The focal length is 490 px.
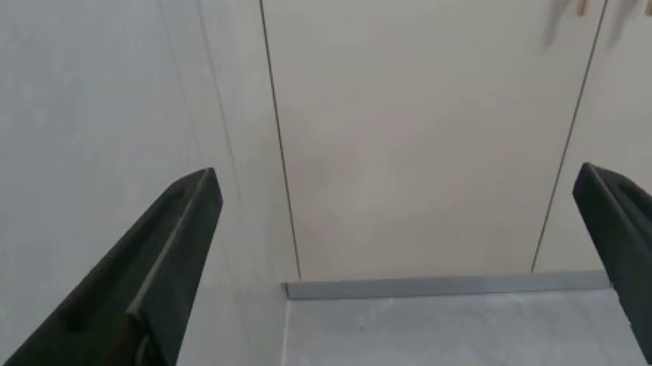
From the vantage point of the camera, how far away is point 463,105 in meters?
0.606

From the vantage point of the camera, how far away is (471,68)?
0.577m

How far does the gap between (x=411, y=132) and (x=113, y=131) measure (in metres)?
0.423

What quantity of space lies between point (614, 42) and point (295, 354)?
0.647 meters

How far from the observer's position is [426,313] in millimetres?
841

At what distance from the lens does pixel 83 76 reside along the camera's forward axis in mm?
245

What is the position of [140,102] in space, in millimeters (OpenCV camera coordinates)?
(-111, -48, 303)

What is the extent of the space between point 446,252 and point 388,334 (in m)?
0.183

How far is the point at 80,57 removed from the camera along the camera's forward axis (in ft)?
0.797

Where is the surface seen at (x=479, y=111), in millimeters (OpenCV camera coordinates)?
(197, -91, 610)

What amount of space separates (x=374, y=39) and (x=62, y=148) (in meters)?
0.400

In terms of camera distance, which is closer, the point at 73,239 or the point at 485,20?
the point at 73,239

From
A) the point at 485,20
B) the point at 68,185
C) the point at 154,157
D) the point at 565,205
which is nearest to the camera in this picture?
the point at 68,185

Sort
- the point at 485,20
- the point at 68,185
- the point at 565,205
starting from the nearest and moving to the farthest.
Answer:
the point at 68,185, the point at 485,20, the point at 565,205

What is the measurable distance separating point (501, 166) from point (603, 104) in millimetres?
151

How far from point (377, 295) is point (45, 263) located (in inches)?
28.00

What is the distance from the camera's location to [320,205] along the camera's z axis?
2.273ft

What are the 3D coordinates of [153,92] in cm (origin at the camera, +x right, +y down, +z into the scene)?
(-11.0, -5.8, 32.2)

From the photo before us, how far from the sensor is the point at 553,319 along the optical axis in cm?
80.9

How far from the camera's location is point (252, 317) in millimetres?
598

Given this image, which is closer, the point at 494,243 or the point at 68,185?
the point at 68,185

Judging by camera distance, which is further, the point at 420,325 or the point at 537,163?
the point at 420,325

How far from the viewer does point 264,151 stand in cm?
63.6
